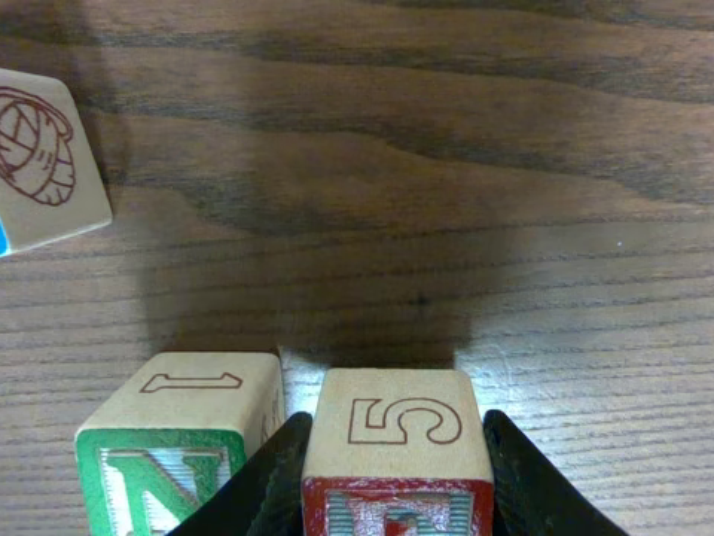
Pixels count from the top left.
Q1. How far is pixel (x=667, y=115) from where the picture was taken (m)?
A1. 0.094

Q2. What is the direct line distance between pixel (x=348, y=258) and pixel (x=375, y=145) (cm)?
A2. 2.5

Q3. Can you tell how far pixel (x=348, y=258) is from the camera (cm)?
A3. 10.6

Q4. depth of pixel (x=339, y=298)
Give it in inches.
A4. 4.3

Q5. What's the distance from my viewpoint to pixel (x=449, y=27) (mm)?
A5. 93

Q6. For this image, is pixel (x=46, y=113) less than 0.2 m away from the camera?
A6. Yes

